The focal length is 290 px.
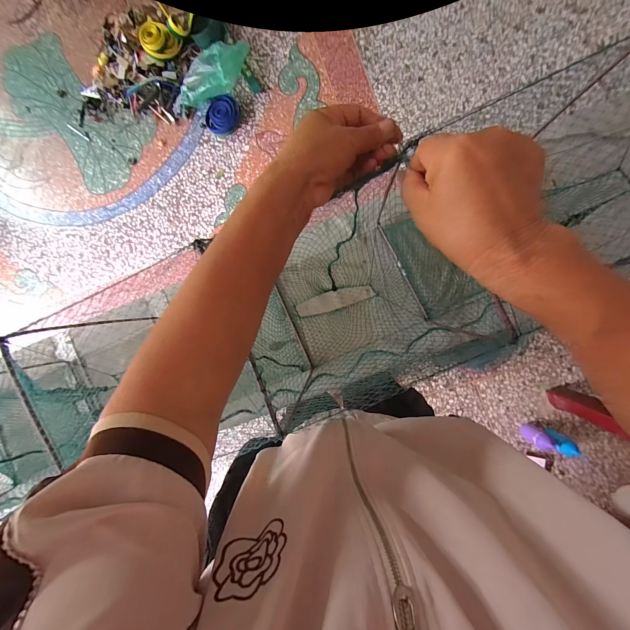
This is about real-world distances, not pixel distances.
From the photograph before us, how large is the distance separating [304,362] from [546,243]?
406mm

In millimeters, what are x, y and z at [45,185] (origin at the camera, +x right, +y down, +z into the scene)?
(-1238, -595, 1319)

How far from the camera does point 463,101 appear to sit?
1.121 meters

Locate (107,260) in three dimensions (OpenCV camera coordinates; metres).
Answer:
(-0.940, -0.244, 1.295)

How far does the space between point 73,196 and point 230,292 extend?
1628mm

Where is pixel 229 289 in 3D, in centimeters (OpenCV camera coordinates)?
(-5.9, -1.8, 19.8)

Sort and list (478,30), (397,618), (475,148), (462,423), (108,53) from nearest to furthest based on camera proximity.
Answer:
(397,618) < (475,148) < (462,423) < (478,30) < (108,53)

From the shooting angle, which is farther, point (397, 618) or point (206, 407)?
point (206, 407)

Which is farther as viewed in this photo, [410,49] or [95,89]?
[95,89]

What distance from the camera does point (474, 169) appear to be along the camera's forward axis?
169 mm

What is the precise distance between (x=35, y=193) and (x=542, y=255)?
74.72 inches

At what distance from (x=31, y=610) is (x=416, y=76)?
1568mm

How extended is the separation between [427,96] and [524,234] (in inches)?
51.85

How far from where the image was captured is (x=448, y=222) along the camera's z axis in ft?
0.614

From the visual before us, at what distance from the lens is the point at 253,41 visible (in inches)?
47.84

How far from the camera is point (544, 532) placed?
7.66 inches

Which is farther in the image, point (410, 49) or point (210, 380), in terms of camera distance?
point (410, 49)

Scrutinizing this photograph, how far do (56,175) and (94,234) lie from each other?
335 millimetres

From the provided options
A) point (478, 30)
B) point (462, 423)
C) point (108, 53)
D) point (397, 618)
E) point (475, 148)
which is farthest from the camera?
point (108, 53)

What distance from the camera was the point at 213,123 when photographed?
3.987 feet

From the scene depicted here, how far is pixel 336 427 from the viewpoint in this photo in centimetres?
28.4

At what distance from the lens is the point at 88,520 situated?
0.129 m

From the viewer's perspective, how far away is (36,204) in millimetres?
1305
